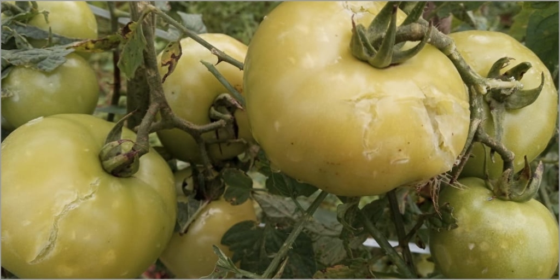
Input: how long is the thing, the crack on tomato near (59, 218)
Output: That's around 4.4 cm.
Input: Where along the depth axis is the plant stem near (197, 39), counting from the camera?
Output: Somewhere near 34.3 cm.
